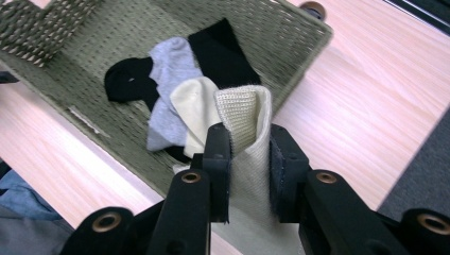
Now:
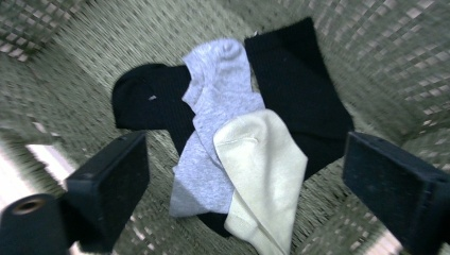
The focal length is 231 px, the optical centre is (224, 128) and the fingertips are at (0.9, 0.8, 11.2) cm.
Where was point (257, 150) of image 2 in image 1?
[197, 99]
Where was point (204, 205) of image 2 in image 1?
[169, 140]
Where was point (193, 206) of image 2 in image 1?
[162, 142]
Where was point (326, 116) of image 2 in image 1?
[242, 77]
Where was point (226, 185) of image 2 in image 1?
[182, 126]
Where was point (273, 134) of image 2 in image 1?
[206, 89]
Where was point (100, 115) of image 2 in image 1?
[97, 96]
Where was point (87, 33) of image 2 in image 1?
[84, 44]
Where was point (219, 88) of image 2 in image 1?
[172, 67]
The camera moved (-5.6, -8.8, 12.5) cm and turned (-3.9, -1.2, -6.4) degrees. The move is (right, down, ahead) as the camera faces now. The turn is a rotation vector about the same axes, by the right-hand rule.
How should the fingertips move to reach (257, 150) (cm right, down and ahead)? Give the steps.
Match in image 1: (197, 99)
Lens distortion: small
Corrected for the turn = (197, 99) rotated by (3.9, 1.2, 6.4) degrees = (206, 80)
Shift in y = 80 - 150 = -70 px
Pixels from centre = 80 - 128 = -48 px
Depth = (focal length * move down - pixels from centre * move ahead) / shift = (231 * (-8.8) - (-48) * 12.5) / (-70) = (-2032.8 - (-600)) / (-70) = -1432.8 / (-70) = 20.5 cm
Right of the camera = (x - centre x) * depth / focal length = (257 - 224) * 20.5 / 231 = 2.9 cm
Down from the camera = (y - centre y) * depth / focal length = (150 - 128) * 20.5 / 231 = 2.0 cm
From the fingertips = (right, down, depth) - fingertips = (2.9, 2.0, 20.5) - (0.9, 0.8, 11.2) = (2.0, 1.2, 9.3) cm
Would closing now pinch that exact spot? no
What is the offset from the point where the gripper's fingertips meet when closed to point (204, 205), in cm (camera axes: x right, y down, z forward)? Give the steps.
Match in image 1: (169, 140)
Lens distortion: small
Corrected for the turn = (169, 140) rotated by (3.9, 1.2, 6.4) degrees = (174, 118)
Shift in y = 118 - 205 = -87 px
Pixels from centre = 118 - 128 = -10 px
Depth = (focal length * move down - pixels from centre * move ahead) / shift = (231 * (-8.8) - (-10) * 12.5) / (-87) = (-2032.8 - (-125)) / (-87) = -1907.8 / (-87) = 21.9 cm
Right of the camera = (x - centre x) * depth / focal length = (204 - 224) * 21.9 / 231 = -1.9 cm
Down from the camera = (y - centre y) * depth / focal length = (205 - 128) * 21.9 / 231 = 7.3 cm
From the fingertips = (right, down, depth) - fingertips = (-1.9, 7.3, 21.9) - (0.9, 0.8, 11.2) = (-2.8, 6.5, 10.7) cm
Would closing now pinch that exact spot? no
